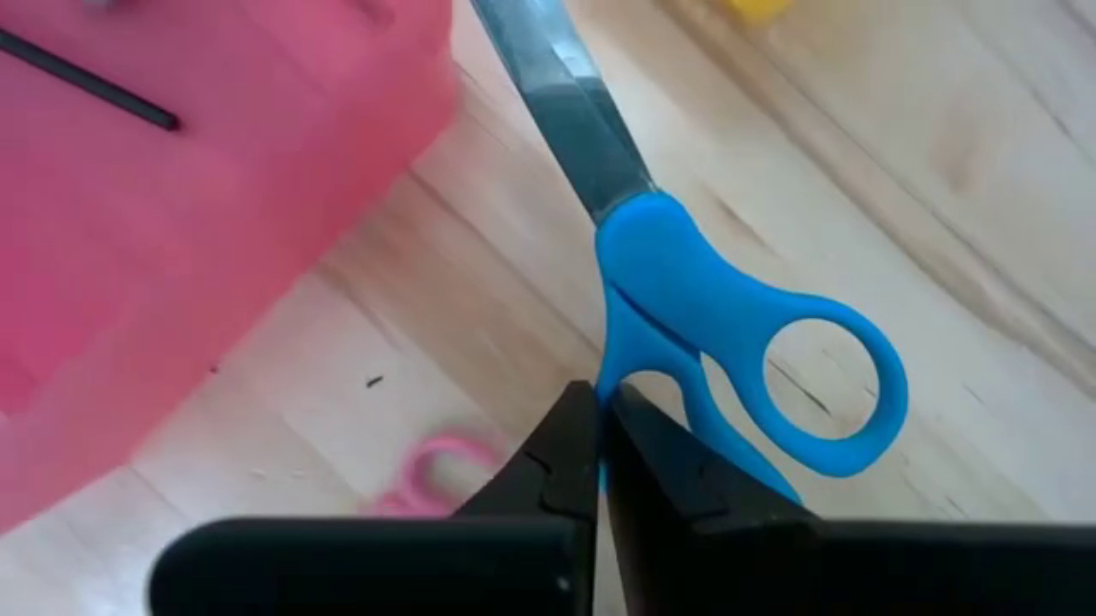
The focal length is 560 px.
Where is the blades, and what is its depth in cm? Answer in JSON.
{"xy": [565, 94], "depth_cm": 9.3}
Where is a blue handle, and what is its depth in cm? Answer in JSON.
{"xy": [656, 257], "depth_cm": 9.6}
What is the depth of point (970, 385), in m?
0.152
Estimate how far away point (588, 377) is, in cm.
15.7
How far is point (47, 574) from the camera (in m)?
0.170
